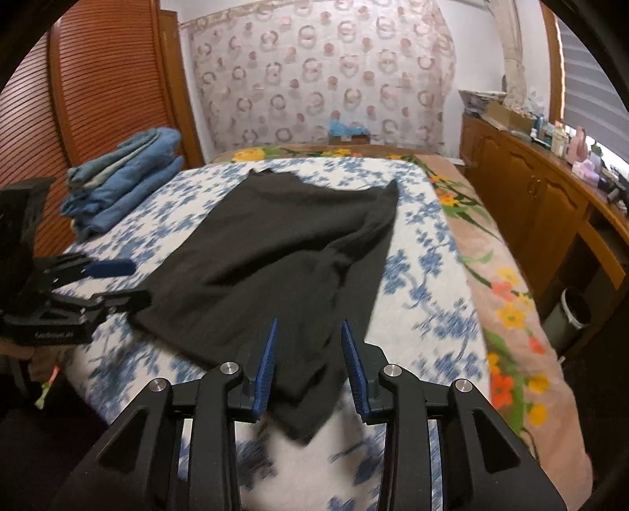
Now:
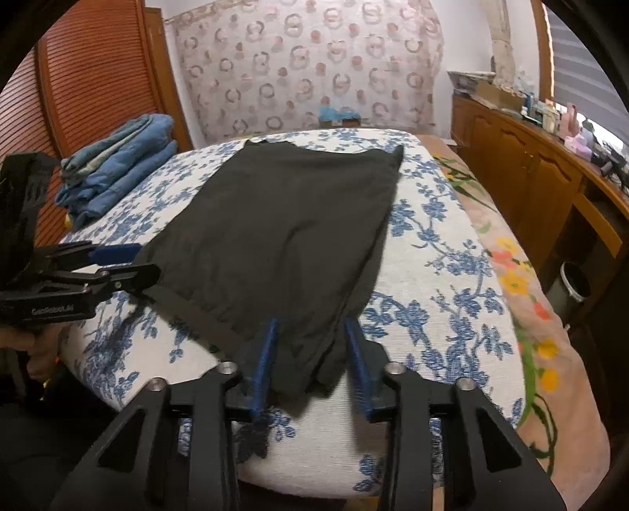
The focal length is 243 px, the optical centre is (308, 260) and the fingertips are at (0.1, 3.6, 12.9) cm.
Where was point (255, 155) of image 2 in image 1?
[258, 186]
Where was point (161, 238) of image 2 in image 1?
[162, 269]
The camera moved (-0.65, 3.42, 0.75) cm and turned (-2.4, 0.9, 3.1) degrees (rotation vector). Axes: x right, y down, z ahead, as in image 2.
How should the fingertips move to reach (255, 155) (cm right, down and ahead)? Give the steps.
In image 1: (258, 186)
Lens distortion: too large to triangulate
Estimated depth: about 28.8 cm
Right of the camera: about -6.8 cm
Down from the camera: about -13.6 cm
From the fingertips = (right, down, depth) - fingertips = (-6.8, -13.6, 28.8) - (0.1, 3.6, 12.9) = (-6.9, -17.2, 15.9) cm
Between the fingers? no
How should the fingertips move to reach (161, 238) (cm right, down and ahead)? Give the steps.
In image 1: (162, 269)
Lens distortion: too large to triangulate
Estimated depth: about 20.9 cm
Right of the camera: about -14.6 cm
Down from the camera: about -2.2 cm
From the fingertips = (right, down, depth) - fingertips = (-14.6, -2.2, 20.9) - (0.1, 3.6, 12.9) = (-14.7, -5.8, 8.0) cm
Between the fingers? no
